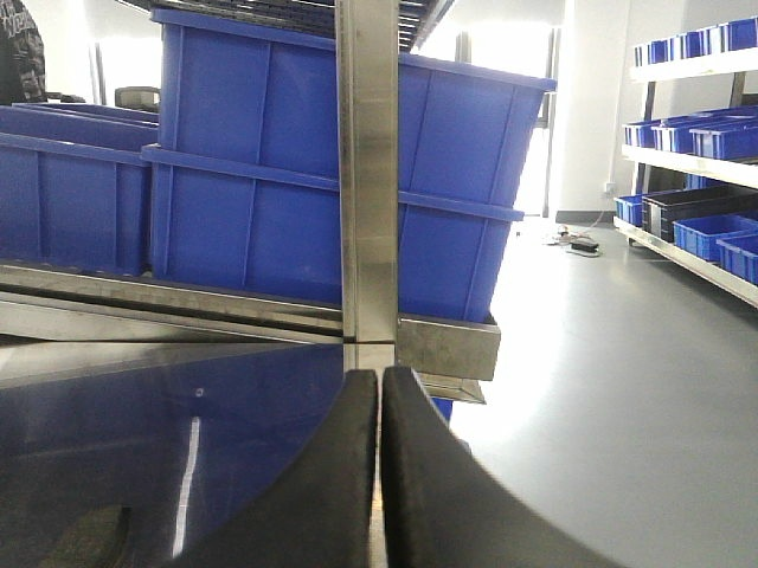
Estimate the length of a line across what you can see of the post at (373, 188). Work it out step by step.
Physical span ≈ 6.1 cm
Edge pixels: (340, 188), (397, 188)
Span in pixels = 397 − 340 = 57 px
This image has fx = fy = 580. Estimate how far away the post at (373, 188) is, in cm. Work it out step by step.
Depth = focal length × physical span ÷ span in pixels = 580 × 6.1 ÷ 57 = 62.1 cm
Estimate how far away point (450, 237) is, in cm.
72.8
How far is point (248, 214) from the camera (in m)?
0.723
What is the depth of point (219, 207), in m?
0.722
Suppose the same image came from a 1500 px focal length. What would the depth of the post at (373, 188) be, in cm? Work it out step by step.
Depth = focal length × physical span ÷ span in pixels = 1500 × 6.1 ÷ 57 = 160.5 cm
